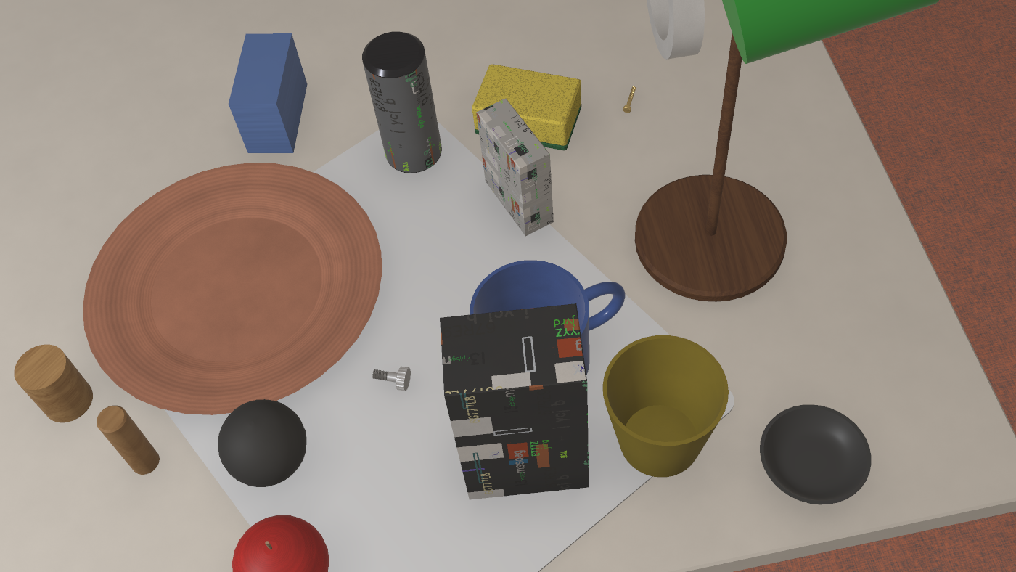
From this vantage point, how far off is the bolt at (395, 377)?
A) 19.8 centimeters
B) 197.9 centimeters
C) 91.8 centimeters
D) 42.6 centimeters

C) 91.8 centimeters

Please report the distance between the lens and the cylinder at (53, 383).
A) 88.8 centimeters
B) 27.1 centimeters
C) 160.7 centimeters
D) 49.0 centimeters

A) 88.8 centimeters

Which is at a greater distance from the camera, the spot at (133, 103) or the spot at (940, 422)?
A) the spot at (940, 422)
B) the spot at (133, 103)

B) the spot at (133, 103)

